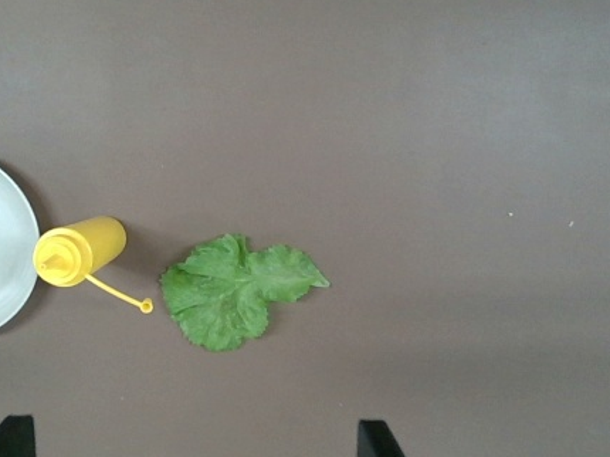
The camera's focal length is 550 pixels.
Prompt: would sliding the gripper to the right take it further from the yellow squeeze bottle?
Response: yes

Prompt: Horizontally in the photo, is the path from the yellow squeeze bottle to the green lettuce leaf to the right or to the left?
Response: right

